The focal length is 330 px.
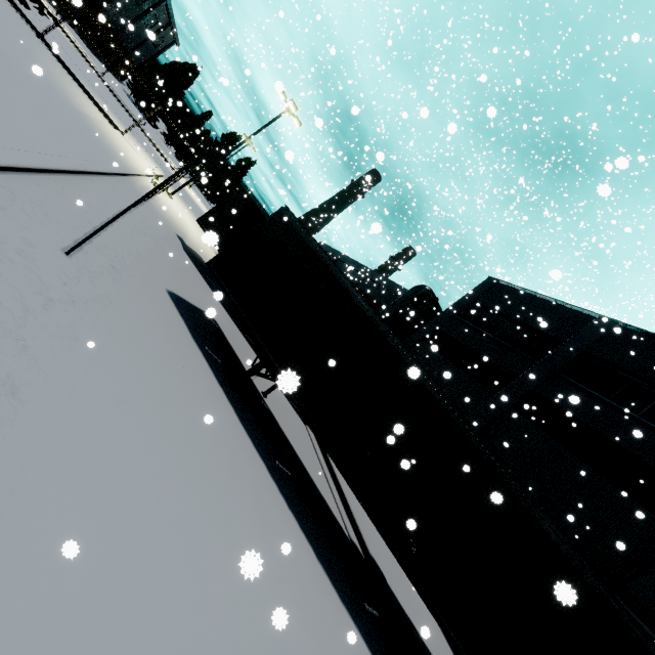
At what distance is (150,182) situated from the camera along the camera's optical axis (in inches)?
730

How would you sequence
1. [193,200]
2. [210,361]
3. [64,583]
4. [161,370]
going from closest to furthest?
[64,583], [161,370], [210,361], [193,200]

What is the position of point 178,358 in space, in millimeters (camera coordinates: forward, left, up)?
(7098, 3227, -676)

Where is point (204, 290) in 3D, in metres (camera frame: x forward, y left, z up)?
(13.39, 5.04, 1.53)

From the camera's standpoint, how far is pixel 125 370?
515 cm

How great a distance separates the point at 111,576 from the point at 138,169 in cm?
1881

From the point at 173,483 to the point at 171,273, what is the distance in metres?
8.09

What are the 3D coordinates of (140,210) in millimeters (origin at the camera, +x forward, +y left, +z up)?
(12305, 7018, 4403)

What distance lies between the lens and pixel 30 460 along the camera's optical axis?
2.99 meters

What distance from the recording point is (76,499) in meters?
3.12

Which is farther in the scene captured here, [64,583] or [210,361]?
[210,361]

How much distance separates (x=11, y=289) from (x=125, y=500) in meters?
2.90

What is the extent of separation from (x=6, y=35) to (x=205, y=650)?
63.4 ft

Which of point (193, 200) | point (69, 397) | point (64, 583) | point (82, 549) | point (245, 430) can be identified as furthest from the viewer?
point (193, 200)

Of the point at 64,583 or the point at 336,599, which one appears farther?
the point at 336,599

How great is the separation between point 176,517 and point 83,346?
2679 millimetres

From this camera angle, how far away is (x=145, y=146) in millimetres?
30203

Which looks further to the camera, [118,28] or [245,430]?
[118,28]

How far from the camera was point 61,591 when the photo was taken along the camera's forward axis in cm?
255

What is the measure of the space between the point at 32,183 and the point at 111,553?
6.80 meters

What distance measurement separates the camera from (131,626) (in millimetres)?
2816

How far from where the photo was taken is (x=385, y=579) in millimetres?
8531

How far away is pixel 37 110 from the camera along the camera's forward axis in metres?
8.84
